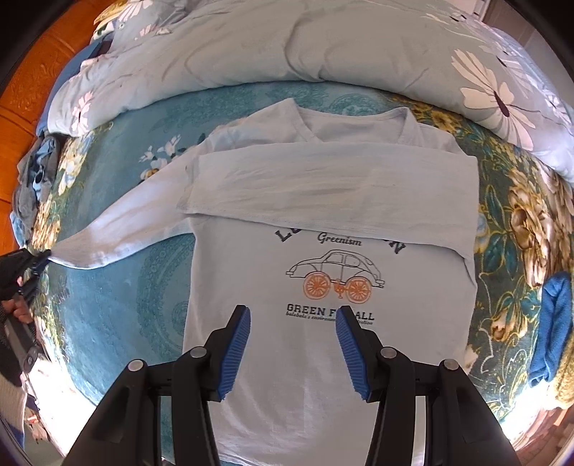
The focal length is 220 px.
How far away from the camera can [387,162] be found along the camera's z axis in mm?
227

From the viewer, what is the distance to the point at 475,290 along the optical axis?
0.634ft

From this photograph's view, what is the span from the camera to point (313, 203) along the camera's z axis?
0.235m

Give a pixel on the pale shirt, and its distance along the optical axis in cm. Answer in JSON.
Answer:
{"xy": [323, 358], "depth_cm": 21.2}

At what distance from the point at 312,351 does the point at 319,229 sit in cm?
12.9

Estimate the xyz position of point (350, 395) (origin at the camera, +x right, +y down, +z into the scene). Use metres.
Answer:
(0.068, 0.165, 0.202)

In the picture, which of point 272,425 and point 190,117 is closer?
point 272,425

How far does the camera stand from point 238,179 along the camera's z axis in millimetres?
250

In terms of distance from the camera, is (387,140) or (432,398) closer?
(432,398)

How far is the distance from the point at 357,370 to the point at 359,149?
236mm

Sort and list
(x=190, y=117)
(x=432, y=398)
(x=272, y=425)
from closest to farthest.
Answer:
(x=432, y=398)
(x=272, y=425)
(x=190, y=117)

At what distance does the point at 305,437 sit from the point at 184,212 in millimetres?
325

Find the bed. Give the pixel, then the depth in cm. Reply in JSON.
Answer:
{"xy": [118, 315], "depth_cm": 26.0}

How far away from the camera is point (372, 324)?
0.209 metres

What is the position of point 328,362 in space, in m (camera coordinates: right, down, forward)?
(0.041, 0.122, 0.211)

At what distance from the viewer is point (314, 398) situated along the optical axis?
0.678 ft

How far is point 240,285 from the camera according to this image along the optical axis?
9.28 inches

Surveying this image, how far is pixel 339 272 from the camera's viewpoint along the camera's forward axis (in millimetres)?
221

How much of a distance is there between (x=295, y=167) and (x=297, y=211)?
0.053m
